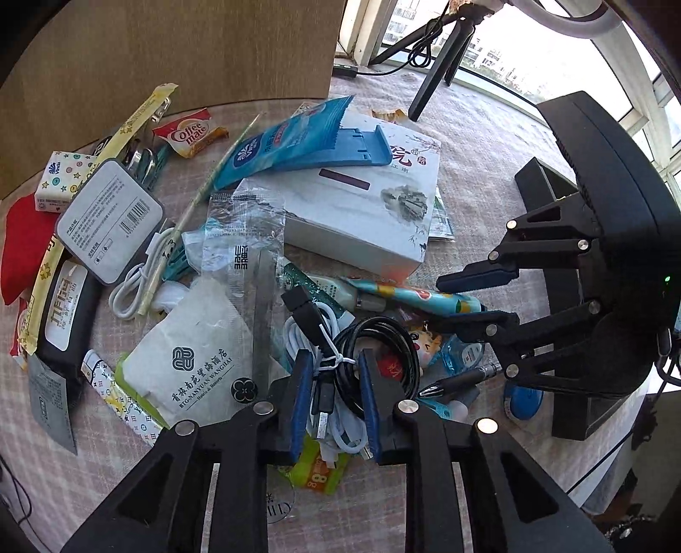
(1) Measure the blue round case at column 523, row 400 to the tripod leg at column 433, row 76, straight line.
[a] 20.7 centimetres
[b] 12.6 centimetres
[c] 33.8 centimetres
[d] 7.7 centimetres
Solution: c
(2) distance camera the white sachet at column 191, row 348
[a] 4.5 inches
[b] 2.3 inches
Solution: a
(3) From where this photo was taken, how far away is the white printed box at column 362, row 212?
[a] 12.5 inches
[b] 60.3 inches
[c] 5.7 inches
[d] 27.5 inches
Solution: c
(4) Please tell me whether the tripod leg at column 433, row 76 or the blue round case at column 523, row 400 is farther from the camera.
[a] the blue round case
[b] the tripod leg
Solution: b
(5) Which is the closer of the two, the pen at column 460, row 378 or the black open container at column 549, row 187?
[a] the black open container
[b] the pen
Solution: b
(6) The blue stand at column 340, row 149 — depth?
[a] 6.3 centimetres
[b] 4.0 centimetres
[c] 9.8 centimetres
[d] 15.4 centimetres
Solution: d
